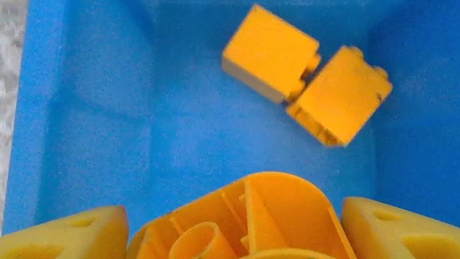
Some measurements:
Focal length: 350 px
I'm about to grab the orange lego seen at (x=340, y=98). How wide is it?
about 3.2 cm
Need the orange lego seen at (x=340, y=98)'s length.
about 4.6 cm
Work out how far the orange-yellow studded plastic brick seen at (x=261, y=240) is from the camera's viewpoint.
about 6.7 cm
